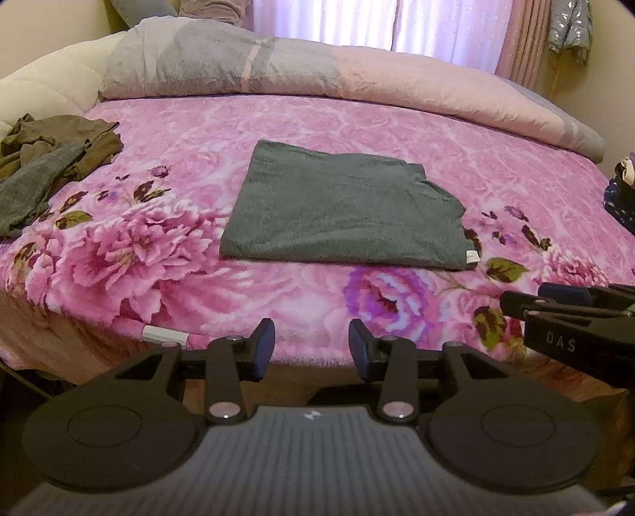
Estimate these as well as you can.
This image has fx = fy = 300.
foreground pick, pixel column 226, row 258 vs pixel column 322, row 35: pixel column 226, row 258
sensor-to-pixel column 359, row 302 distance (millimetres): 286
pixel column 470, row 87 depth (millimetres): 757
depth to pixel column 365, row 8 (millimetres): 1352
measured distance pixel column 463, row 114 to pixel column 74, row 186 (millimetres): 995
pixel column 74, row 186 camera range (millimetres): 405
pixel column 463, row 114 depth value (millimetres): 738
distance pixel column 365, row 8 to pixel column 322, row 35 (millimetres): 344
